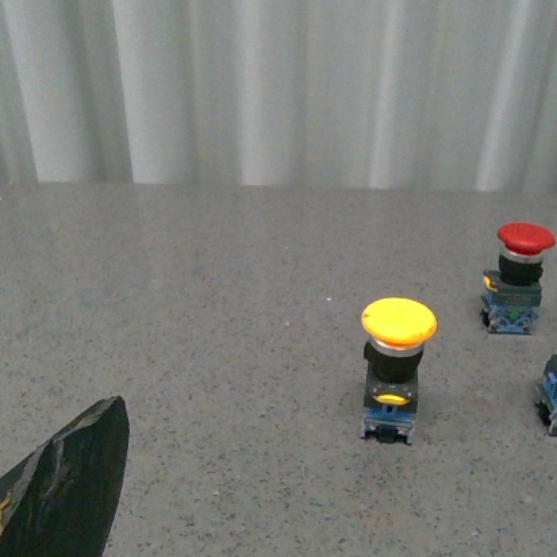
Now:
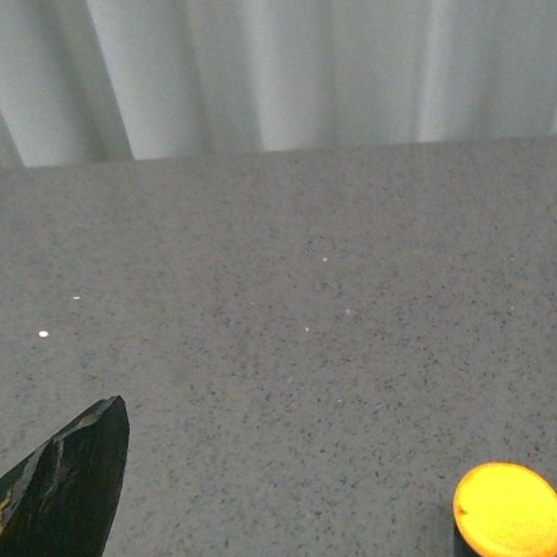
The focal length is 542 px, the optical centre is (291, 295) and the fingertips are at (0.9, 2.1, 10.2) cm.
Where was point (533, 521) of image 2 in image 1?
[414, 320]
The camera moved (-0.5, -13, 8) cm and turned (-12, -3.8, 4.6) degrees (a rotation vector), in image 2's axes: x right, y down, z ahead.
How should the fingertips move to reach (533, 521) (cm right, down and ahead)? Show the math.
Match in image 1: (414, 320)
Lens distortion: small
Corrected for the turn = (414, 320) rotated by (12, 3.8, -4.6) degrees = (452, 193)
Parallax in y = 193 - 521 = -328 px
Pixels from centre = 193 - 295 = -102 px
Depth = (focal length * move down - pixels from centre * move ahead) / parallax = (542 * (-13) - (-102) * 8) / (-328) = (-7046 - (-816)) / (-328) = -6230 / (-328) = 19.0 cm
Right of the camera = (x - centre x) * depth / focal length = (533 - 291) * 19.0 / 542 = 8.5 cm
Down from the camera = (y - centre y) * depth / focal length = (521 - 295) * 19.0 / 542 = 7.9 cm
From the fingertips = (right, down, depth) - fingertips = (8.5, 7.9, 19.0) - (0.9, 2.1, 10.2) = (7.6, 5.8, 8.8) cm
Between the fingers? no
